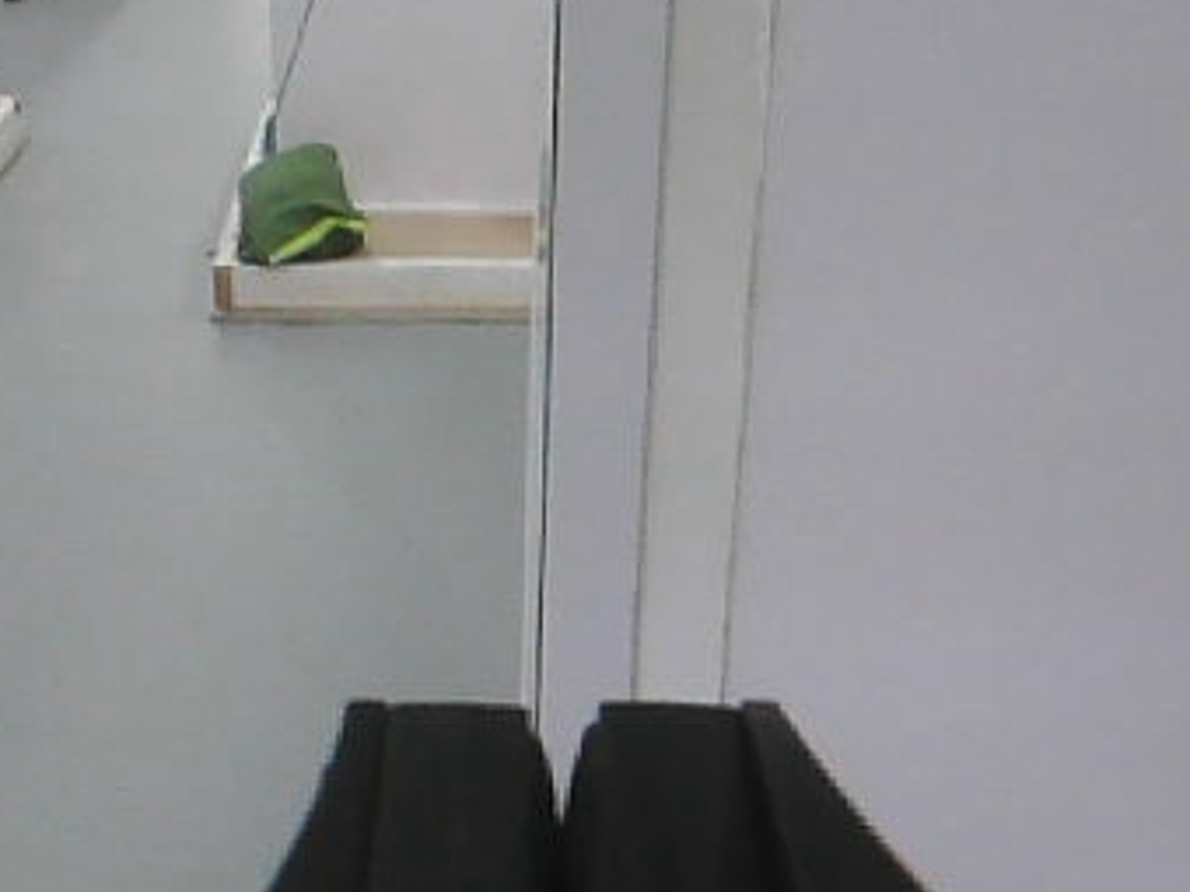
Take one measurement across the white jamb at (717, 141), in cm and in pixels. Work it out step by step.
True size ≈ 2.9 cm
Endpoints: (667, 138), (765, 144)
Size in pixels = √((765 − 667)² + (144 − 138)²) = 98 px
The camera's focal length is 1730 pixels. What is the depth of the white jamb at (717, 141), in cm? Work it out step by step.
Distance = focal length × true size ÷ size in pixels = 1730 × 2.9 ÷ 98 = 51.2 cm
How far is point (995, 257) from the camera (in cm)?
54.2
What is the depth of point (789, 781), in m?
0.102
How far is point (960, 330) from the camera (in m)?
0.549
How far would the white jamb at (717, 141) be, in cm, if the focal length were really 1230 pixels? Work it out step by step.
Distance = focal length × true size ÷ size in pixels = 1230 × 2.9 ÷ 98 = 36.4 cm
